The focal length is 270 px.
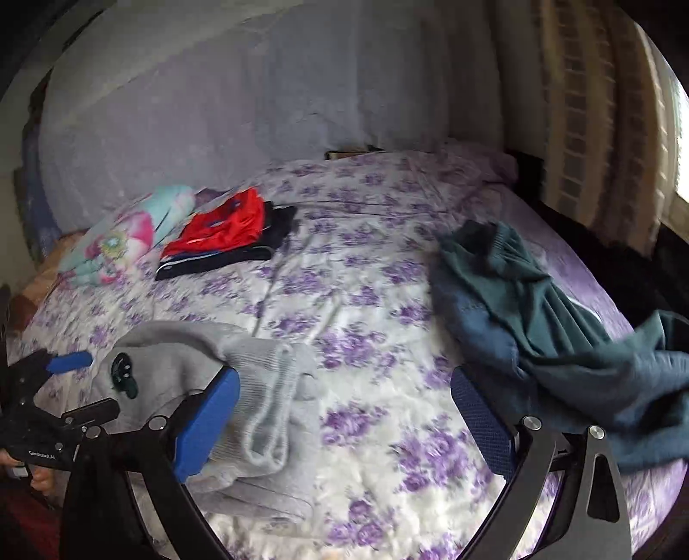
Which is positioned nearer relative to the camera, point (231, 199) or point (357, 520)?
point (357, 520)

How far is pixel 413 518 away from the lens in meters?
0.141

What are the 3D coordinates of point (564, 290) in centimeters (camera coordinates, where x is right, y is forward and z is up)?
(34.9, 31.8, 0.5)

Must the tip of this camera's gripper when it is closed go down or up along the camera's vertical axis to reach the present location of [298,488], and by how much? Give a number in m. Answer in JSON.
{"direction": "down", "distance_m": 0.102}

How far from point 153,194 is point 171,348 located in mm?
749

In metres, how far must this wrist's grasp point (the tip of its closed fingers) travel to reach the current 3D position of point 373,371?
0.142

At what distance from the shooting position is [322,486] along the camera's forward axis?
0.565ft

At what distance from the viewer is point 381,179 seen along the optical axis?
2.055 feet

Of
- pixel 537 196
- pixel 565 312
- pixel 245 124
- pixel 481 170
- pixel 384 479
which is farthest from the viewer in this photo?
pixel 245 124

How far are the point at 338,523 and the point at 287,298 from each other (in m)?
0.298

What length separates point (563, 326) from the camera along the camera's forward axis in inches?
9.34

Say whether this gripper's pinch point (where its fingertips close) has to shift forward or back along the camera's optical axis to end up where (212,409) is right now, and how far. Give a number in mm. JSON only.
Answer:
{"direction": "back", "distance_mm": 48}

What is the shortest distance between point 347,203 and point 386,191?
0.101 m

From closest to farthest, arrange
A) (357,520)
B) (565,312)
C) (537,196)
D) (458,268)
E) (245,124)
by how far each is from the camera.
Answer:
1. (357,520)
2. (565,312)
3. (458,268)
4. (537,196)
5. (245,124)

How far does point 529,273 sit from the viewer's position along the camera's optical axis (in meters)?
0.272

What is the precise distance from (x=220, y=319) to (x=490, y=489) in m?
0.374

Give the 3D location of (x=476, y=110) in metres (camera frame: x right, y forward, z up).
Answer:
(0.381, 0.566, 0.536)

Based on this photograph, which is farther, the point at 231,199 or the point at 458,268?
the point at 231,199

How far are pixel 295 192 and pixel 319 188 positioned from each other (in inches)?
2.44

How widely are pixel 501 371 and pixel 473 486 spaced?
0.113 meters

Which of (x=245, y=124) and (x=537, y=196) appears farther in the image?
(x=245, y=124)

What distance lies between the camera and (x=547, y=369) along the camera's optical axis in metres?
0.181

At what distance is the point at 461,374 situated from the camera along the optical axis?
9.8cm

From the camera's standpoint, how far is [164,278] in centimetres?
46.5

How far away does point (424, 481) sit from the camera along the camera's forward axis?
0.544 ft

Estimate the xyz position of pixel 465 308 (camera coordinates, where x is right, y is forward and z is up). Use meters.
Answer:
(0.138, 0.286, -0.017)

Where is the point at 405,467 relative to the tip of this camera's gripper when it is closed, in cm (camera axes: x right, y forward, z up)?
(4.8, 5.0, -10.4)
